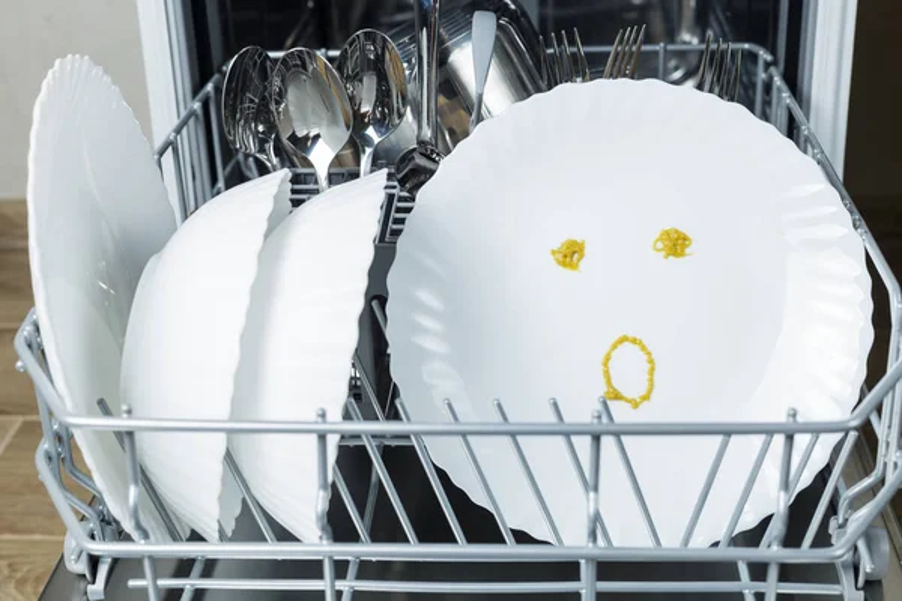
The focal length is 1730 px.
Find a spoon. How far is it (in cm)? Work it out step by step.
Pixel: (373, 89)
Endpoints: (369, 172), (370, 29)
Span in the image = sqrt((370 - 369)^2 + (172 - 29)^2) = 143 px
True span ≈ 9.0 cm
Depth = focal length * true span / span in the image = 1730 * 9.0 / 143 = 108.9 cm
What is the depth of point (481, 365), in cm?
96.7
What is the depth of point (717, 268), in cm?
98.5
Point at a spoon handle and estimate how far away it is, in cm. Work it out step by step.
Pixel: (481, 57)
Endpoints: (471, 131), (486, 11)
Span in the image = sqrt((486 - 471)^2 + (131 - 11)^2) = 121 px
True span ≈ 7.7 cm
Depth = focal length * true span / span in the image = 1730 * 7.7 / 121 = 110.1 cm
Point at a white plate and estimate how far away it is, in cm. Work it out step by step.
Pixel: (92, 250)
Endpoints: (78, 56), (133, 534)
Span in the image = sqrt((133 - 78)^2 + (534 - 56)^2) = 481 px
True span ≈ 24.8 cm
Depth = focal length * true span / span in the image = 1730 * 24.8 / 481 = 89.2 cm
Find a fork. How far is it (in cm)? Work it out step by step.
Pixel: (720, 71)
Endpoints: (708, 32), (725, 99)
Span in the image = sqrt((725 - 708)^2 + (99 - 32)^2) = 69 px
True span ≈ 4.5 cm
Depth = focal length * true span / span in the image = 1730 * 4.5 / 69 = 112.8 cm
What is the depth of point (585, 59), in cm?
116.8
